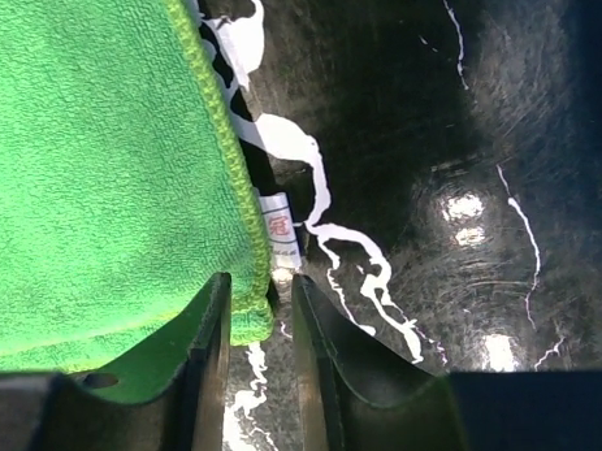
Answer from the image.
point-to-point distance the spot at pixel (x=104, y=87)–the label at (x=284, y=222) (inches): 2.6
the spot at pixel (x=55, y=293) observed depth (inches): 6.9
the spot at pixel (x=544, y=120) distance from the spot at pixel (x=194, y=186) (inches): 3.8
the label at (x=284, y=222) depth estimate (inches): 6.1
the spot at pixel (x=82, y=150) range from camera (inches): 5.9
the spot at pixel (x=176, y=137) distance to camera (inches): 5.6
